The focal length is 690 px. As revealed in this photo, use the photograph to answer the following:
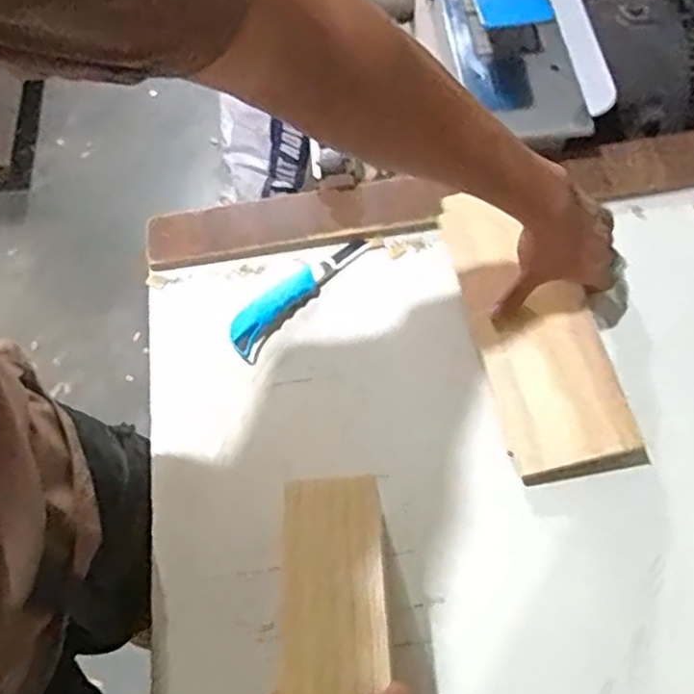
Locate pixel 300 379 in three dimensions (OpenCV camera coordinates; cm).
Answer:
(-4.9, 3.5, 72.8)

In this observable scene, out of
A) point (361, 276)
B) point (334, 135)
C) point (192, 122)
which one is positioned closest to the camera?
point (334, 135)

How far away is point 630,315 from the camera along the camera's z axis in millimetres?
758

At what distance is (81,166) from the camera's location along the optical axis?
2.100 meters

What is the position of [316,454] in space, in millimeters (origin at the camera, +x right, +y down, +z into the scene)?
(-31, 108, 687)

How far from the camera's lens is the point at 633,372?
73.5 centimetres

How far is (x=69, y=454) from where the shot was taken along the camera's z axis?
1.713 ft

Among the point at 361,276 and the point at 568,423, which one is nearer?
the point at 568,423

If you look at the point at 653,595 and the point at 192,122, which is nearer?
the point at 653,595

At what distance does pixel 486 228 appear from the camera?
2.488ft

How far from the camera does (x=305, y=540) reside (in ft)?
1.764

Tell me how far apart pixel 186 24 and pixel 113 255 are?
1747mm

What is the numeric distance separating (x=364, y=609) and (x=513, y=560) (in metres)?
0.184

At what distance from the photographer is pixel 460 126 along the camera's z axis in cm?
49.8

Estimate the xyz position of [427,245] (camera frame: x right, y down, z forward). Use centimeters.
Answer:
(9.3, -11.7, 79.1)

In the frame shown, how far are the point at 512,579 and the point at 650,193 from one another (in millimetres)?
480

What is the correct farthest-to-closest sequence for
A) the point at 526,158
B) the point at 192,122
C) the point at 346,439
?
the point at 192,122 → the point at 346,439 → the point at 526,158

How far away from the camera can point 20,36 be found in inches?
12.99

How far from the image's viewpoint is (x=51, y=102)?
212.5cm

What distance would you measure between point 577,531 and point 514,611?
0.094 metres

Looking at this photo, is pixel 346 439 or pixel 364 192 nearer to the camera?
pixel 346 439

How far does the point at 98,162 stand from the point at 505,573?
191.1cm

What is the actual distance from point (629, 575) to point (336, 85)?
48.4cm
